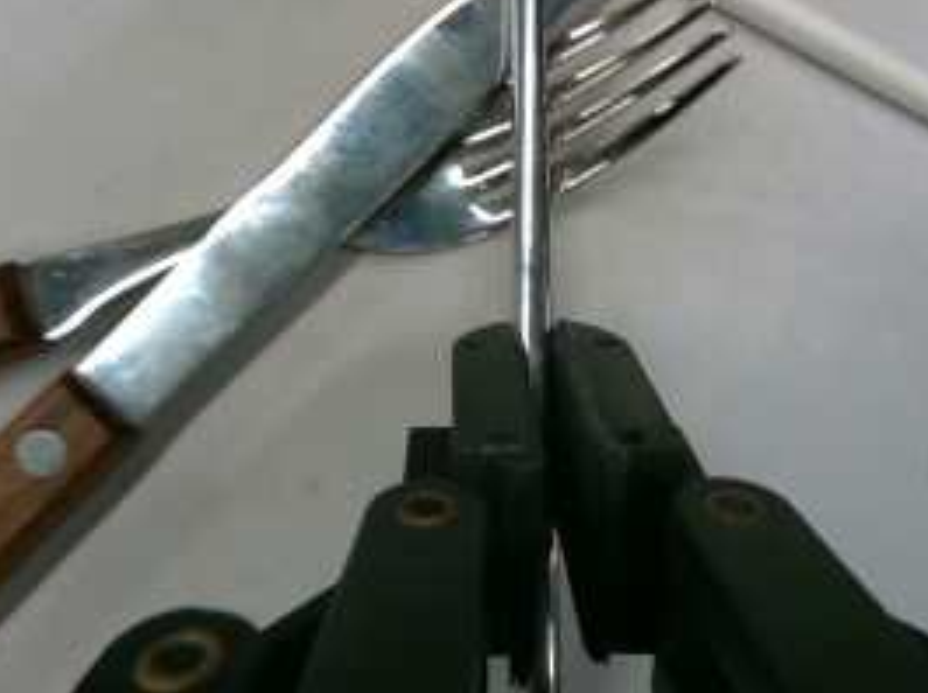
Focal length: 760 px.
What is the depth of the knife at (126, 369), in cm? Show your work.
True size ≈ 1.3 cm
Edges: (101, 343), (169, 414)
Size in pixels = sqrt((169 - 101)^2 + (414 - 343)^2) = 98 px
Depth = focal length * true size / size in pixels = 760 * 1.3 / 98 = 10.1 cm
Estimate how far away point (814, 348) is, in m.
0.117
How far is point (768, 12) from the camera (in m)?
0.127
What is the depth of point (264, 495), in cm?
11.0
